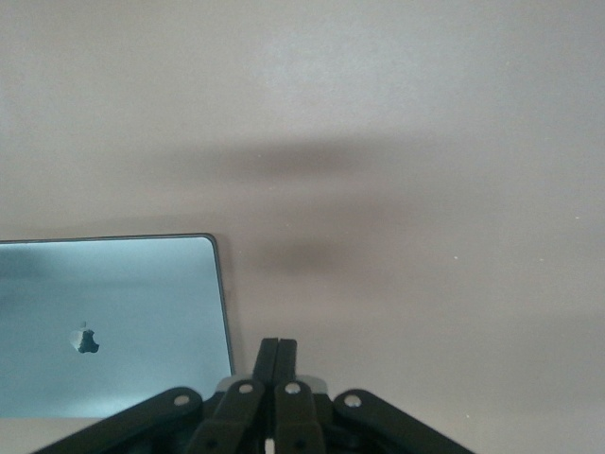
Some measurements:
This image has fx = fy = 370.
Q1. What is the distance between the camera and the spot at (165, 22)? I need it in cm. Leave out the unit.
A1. 29.4

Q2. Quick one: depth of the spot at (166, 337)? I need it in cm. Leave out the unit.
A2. 37.4

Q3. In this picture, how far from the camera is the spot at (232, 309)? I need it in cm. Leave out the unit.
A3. 37.1

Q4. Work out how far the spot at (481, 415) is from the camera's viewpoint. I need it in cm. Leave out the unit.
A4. 39.7

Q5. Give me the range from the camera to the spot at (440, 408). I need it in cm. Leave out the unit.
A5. 39.6

